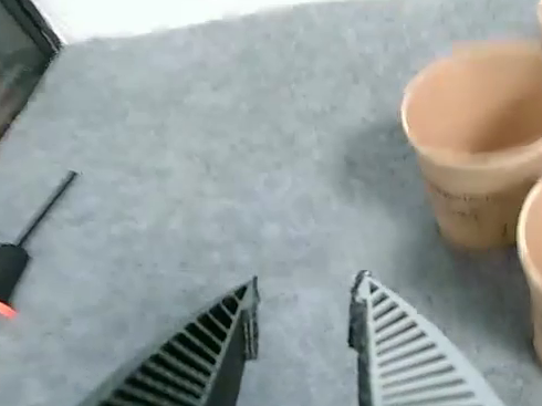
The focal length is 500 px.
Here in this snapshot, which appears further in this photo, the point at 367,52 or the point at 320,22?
the point at 320,22

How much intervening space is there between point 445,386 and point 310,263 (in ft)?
0.689

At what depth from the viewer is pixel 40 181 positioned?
0.434 meters

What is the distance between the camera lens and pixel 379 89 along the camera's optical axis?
368 millimetres

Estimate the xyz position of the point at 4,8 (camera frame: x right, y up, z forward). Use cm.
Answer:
(-29.6, 21.7, 56.6)

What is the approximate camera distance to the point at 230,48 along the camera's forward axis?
0.465m

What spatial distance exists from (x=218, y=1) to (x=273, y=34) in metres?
0.088

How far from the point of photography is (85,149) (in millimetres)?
441

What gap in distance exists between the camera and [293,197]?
33.3 centimetres

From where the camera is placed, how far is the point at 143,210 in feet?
1.219

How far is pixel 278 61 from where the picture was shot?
429 millimetres

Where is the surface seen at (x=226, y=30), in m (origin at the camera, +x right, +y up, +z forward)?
(-0.043, 0.166, 0.488)

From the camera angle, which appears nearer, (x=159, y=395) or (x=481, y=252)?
(x=159, y=395)

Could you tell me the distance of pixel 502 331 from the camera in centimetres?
24.1

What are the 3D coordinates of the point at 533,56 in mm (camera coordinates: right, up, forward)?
(122, 68, 234)

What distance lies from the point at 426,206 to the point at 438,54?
0.446 feet

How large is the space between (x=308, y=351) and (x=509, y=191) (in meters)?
0.128

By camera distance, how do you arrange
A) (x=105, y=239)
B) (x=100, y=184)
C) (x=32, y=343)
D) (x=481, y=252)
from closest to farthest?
(x=481, y=252), (x=32, y=343), (x=105, y=239), (x=100, y=184)

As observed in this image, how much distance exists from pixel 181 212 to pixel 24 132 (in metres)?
0.233

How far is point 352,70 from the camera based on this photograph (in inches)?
15.38

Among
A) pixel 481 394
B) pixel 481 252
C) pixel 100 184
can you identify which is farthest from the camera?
pixel 100 184

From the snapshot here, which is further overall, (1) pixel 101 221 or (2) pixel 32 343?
(1) pixel 101 221

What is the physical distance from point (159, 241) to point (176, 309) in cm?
5.8
